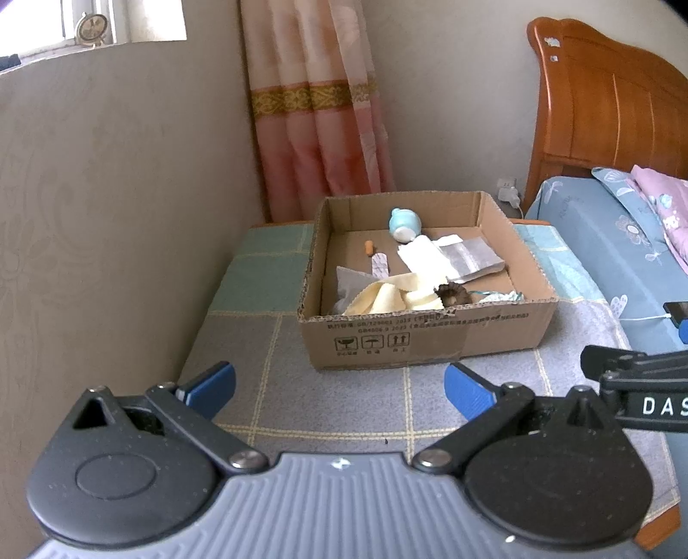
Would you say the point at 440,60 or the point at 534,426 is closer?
the point at 534,426

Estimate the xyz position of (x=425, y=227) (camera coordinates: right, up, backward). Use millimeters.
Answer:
(133, 97, -488)

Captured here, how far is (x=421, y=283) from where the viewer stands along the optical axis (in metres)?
0.37

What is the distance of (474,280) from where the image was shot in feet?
1.24

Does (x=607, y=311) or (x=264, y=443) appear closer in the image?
(x=264, y=443)

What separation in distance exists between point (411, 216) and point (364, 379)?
239 millimetres

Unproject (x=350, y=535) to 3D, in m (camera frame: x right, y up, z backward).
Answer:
(0.002, -0.039, -0.040)

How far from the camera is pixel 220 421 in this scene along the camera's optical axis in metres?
0.29

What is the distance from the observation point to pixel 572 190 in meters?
0.83

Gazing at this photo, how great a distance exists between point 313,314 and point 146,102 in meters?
0.32

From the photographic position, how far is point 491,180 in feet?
3.79

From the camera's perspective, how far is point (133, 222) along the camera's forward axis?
28.4 cm

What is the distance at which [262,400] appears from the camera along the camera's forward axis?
0.31 metres

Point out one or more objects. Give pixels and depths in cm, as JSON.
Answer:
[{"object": "checked cloth", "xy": [357, 404], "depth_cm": 29.5}, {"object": "cardboard box", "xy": [425, 339], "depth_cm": 28.9}]

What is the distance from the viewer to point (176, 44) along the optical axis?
314 mm

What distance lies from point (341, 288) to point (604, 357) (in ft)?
0.92

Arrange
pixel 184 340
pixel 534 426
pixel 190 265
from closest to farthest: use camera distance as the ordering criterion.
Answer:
pixel 534 426, pixel 184 340, pixel 190 265

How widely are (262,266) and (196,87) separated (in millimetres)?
314
